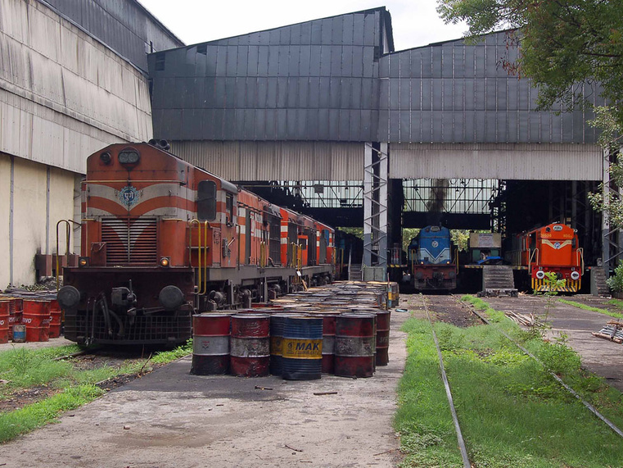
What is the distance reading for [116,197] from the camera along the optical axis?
12713 millimetres

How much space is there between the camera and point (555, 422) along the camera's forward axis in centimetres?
741

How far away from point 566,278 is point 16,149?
26.6 metres

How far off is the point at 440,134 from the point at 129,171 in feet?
76.8

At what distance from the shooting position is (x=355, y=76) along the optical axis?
33517 mm

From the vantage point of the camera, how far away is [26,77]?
75.5ft

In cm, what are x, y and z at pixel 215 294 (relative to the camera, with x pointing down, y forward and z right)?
(123, 1350, -194)

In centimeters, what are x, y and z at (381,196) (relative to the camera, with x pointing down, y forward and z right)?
(-194, 3420, 358)

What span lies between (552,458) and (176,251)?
26.6ft

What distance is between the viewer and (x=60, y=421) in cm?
708

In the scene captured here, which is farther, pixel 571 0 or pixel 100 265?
pixel 100 265

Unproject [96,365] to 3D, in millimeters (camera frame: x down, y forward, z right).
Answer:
(2197, 11181, -3611)

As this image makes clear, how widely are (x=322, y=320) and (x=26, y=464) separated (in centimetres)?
513

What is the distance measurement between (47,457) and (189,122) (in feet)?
95.4

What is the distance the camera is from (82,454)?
19.5ft

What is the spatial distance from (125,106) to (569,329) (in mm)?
21744

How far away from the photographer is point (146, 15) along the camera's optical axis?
3396cm

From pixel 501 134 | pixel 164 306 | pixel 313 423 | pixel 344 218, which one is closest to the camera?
pixel 313 423

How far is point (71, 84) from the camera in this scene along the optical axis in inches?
1021

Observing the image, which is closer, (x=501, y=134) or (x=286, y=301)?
(x=286, y=301)

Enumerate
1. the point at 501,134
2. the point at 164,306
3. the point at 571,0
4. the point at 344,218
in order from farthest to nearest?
the point at 344,218, the point at 501,134, the point at 164,306, the point at 571,0

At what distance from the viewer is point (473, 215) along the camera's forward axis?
56065 millimetres

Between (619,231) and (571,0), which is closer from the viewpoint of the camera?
(571,0)
